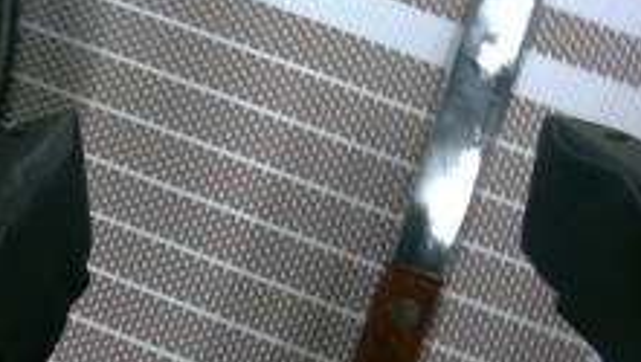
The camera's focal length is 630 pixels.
Input: camera to the steel blade distance pls
Answer in m. Write "not visible" for anything that's not in the picture.
Output: The photo places the steel blade at a depth of 0.152 metres.
Input: Camera-to-striped mat at x=259, y=50 range in m? Write "not visible" for anything that's not in the picture.
Output: The distance from the camera to the striped mat at x=259, y=50 is 0.153 metres.
Input: I want to know how far point x=364, y=244 is from point x=192, y=102. Answer in m.
Output: The 3D distance between point x=364, y=244 and point x=192, y=102 comes to 0.054 metres.
Input: How much distance lies between point x=181, y=221 and point x=137, y=253, point to point in m?
Output: Point x=181, y=221 and point x=137, y=253 are 0.013 metres apart.
